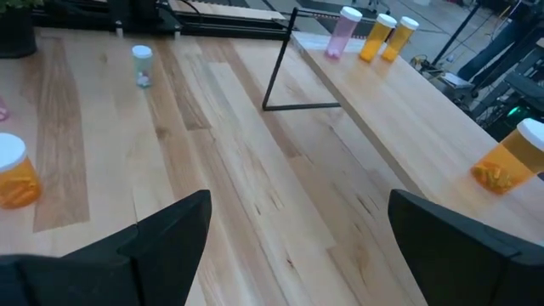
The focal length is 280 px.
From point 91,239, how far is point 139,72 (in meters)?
0.269

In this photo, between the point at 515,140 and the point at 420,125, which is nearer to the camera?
the point at 515,140

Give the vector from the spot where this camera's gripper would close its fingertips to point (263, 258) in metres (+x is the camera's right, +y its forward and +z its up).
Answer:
(-0.023, 0.205, -0.102)

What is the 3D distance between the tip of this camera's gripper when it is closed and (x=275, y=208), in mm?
262

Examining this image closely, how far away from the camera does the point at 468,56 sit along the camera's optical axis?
3.093 m

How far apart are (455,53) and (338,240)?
144.49 inches

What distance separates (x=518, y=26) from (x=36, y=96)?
3.264 m

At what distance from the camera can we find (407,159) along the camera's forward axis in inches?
10.65

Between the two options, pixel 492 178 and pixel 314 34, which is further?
pixel 314 34

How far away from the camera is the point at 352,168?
0.463 meters

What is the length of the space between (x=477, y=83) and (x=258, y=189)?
314.6 cm

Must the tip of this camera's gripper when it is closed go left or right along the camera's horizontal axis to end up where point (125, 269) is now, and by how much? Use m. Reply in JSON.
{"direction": "left", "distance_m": 0.041}

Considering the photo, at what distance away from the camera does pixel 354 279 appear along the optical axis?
328 millimetres

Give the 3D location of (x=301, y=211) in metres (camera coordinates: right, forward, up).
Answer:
(0.036, 0.374, -0.078)

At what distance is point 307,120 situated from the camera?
51.9cm

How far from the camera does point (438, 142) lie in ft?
1.016

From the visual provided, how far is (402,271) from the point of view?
0.354 m

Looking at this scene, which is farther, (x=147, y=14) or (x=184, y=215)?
(x=147, y=14)

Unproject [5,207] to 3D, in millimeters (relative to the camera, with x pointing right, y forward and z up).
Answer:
(-267, 269, -53)

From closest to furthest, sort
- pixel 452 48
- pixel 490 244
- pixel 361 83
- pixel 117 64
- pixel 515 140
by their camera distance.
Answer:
1. pixel 490 244
2. pixel 515 140
3. pixel 361 83
4. pixel 117 64
5. pixel 452 48

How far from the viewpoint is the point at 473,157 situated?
1.016 feet

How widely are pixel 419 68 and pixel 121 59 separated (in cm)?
330.5

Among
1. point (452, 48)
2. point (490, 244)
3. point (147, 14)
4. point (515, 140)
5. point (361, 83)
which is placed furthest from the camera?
point (452, 48)

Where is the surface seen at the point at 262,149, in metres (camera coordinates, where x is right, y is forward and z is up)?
(-0.019, 0.433, 0.008)

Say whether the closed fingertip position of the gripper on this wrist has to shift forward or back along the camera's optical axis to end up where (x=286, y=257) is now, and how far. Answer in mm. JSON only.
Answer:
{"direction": "forward", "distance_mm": 214}

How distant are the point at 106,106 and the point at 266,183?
10.20 inches

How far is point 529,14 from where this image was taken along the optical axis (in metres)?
2.265
